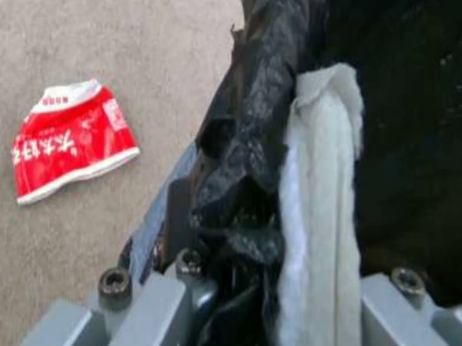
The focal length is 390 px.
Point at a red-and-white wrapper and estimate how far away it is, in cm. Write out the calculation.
Location: (73, 137)
Opposite edges: (11, 156), (121, 112)
Size in pixels = √((121 − 11)² + (156 − 112)²) = 118 px
Real size ≈ 14.5 cm
Distance from the camera = focal length × real size ÷ size in pixels = 390 × 14.5 ÷ 118 = 47.9 cm
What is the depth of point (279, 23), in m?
0.103
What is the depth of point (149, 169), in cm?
53.3
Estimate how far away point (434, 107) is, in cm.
18.5
